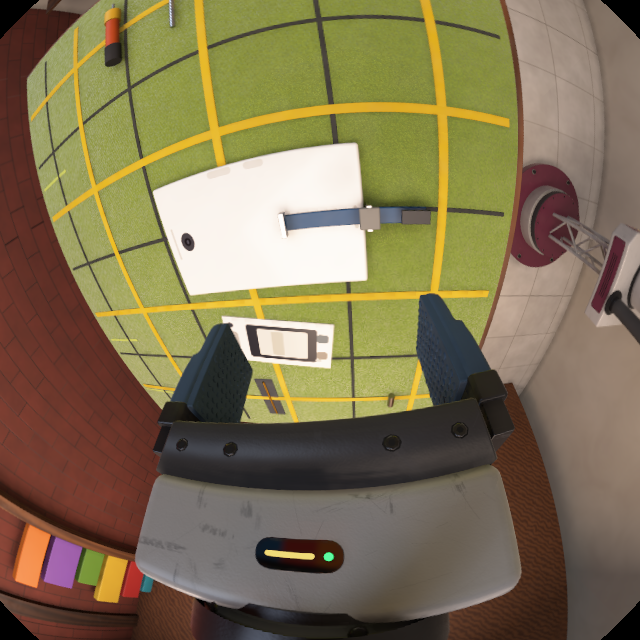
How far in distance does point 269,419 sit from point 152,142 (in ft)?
2.613

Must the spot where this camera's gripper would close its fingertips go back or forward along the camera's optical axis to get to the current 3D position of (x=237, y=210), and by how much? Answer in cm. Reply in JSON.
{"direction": "forward", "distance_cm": 24.2}

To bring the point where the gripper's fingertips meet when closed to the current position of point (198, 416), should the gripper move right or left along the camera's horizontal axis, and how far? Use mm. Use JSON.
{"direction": "left", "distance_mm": 52}

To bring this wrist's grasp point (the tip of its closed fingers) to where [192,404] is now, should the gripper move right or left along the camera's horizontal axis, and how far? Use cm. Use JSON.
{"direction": "left", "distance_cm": 5.2}

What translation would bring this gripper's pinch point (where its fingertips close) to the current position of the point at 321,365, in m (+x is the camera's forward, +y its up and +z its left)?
(0.452, -0.095, 0.000)

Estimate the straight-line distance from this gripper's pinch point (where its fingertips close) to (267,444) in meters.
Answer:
0.075

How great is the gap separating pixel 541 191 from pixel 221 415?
1.377 metres

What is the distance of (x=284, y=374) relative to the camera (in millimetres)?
622

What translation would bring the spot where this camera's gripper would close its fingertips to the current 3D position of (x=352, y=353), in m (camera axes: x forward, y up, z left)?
(0.421, -0.064, -0.068)

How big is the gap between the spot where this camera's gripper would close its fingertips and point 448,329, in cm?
6.2

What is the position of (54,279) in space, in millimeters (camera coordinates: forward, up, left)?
(681, 178, 1164)

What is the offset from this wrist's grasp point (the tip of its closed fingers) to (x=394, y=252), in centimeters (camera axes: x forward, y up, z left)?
(27.5, 12.2, -12.1)

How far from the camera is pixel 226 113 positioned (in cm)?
28.1

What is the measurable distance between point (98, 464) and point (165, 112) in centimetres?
147.2

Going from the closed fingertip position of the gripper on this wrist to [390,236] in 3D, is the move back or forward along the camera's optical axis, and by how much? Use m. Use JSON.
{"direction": "forward", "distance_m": 0.259}

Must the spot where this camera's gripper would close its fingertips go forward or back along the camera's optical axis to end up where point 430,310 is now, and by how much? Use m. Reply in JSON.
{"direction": "back", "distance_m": 0.029}

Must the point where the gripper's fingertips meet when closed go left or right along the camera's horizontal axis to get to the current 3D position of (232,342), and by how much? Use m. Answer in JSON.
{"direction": "left", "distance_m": 0.049}

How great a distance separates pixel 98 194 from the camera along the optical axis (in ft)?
1.155

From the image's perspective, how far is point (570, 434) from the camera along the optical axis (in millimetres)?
1013

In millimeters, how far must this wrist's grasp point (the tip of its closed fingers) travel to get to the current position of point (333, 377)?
499
